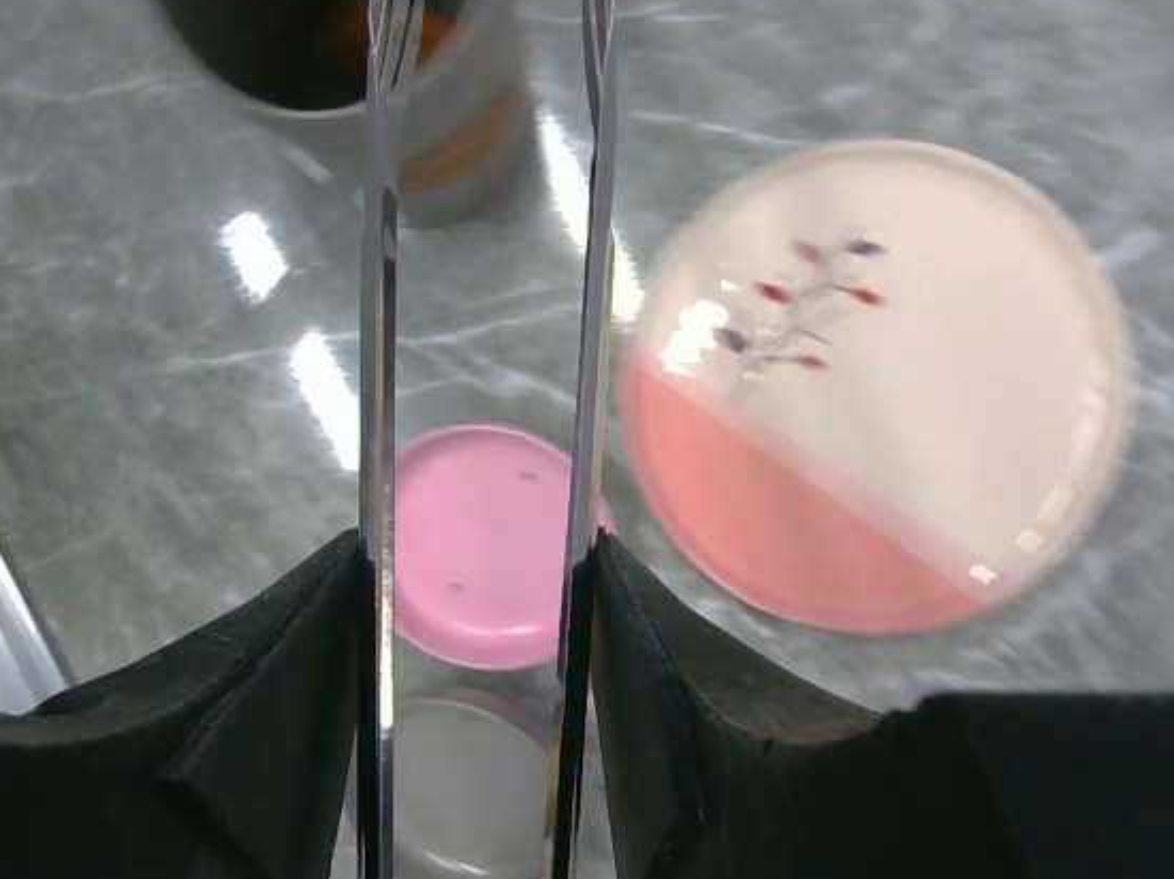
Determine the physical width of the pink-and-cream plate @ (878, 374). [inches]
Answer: Just about 8.3 inches.
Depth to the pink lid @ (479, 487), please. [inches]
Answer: About 14.8 inches.
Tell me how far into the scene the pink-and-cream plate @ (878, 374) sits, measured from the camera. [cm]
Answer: 36.2 centimetres from the camera.
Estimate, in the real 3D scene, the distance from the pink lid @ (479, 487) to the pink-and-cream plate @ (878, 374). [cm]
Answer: They're about 18.0 centimetres apart.
